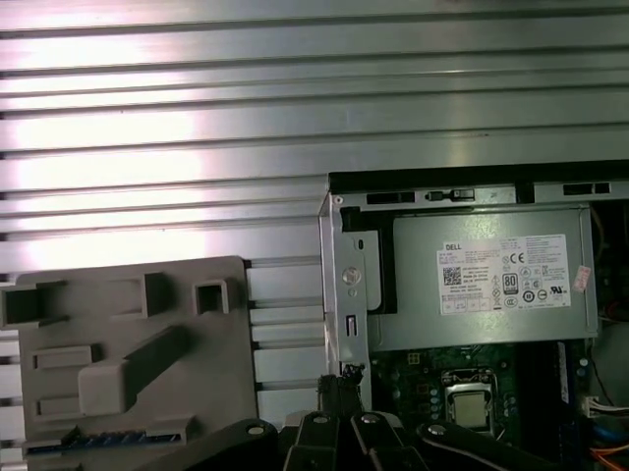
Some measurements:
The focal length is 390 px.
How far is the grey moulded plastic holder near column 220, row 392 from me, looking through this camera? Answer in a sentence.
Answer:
The distance between the lens and the grey moulded plastic holder near column 220, row 392 is 36.9 cm.
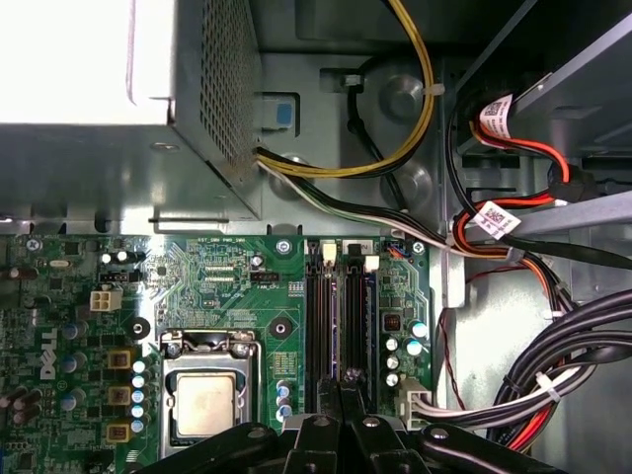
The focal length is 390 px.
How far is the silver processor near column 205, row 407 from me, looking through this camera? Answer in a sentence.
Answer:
The distance between the lens and the silver processor near column 205, row 407 is 19.8 cm.
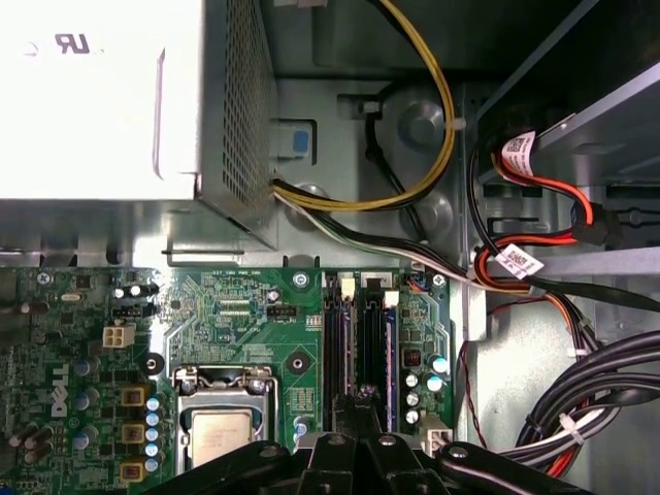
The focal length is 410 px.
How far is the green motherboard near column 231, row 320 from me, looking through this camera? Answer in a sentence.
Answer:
The distance between the lens and the green motherboard near column 231, row 320 is 21.4 cm.
